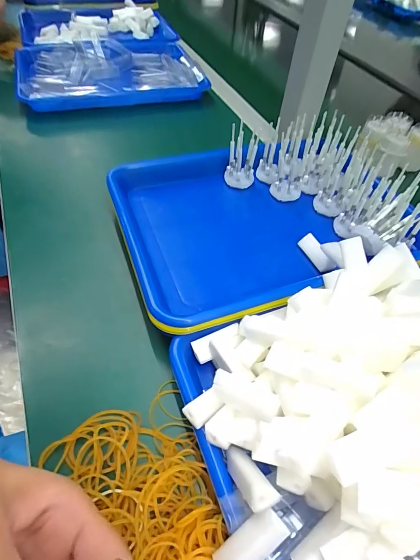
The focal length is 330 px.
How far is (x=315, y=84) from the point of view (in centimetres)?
46.6

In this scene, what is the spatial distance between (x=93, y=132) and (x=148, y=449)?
19.90 inches

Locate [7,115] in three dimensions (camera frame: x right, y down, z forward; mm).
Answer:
(-358, -289, 614)

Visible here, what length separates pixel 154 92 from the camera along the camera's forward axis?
612 mm

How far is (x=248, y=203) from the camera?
43.9 centimetres

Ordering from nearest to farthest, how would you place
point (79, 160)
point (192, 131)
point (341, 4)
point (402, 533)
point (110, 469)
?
point (402, 533) < point (110, 469) < point (341, 4) < point (79, 160) < point (192, 131)

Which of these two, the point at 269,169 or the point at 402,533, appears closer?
the point at 402,533

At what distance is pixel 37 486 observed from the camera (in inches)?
6.40

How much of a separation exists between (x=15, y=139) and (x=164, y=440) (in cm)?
55.8

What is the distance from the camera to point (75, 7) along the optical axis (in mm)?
895

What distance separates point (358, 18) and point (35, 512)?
5.917ft

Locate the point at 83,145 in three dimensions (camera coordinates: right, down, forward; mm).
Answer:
(-198, -209, 540)

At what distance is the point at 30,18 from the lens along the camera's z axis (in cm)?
88.5

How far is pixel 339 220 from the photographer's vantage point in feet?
1.306

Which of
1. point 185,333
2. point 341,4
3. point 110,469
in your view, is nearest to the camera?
point 110,469

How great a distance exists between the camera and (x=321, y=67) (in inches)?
17.71

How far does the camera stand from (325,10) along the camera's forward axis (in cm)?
39.2

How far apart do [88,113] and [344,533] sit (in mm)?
665

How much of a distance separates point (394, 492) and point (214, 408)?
0.376 feet

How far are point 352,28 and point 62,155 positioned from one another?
55.42 inches

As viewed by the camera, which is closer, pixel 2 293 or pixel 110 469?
pixel 110 469

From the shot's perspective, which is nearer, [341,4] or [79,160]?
[341,4]

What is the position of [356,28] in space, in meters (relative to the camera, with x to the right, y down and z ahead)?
(0.578, -0.988, 1.374)
